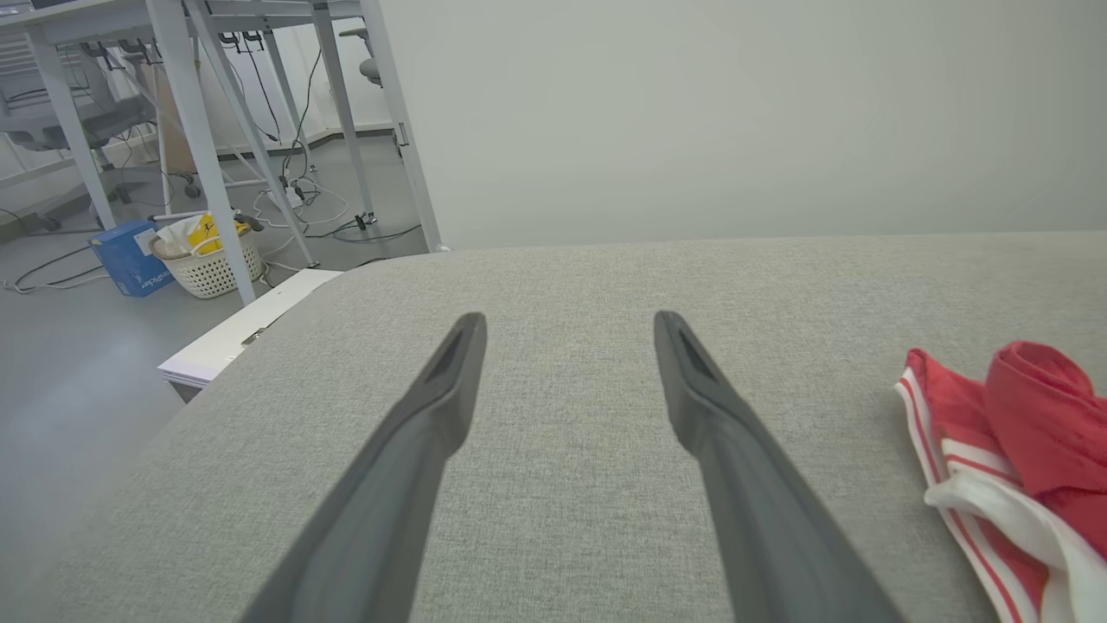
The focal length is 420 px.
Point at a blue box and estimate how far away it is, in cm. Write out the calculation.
Position in the image: (140, 273)
Edge pixels: (118, 226), (146, 295)
Size in the image = sqrt((146 - 118)^2 + (295 - 226)^2) = 74 px
Physical size: about 22.9 cm
Depth = focal length * physical size / size in the image = 420 * 22.9 / 74 = 130.0 cm
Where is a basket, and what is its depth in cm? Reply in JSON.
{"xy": [201, 271], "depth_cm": 120.5}
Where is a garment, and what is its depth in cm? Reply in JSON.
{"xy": [1008, 431], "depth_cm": 16.9}
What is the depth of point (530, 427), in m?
0.25
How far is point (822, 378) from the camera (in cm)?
25.0
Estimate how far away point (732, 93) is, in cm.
55.2
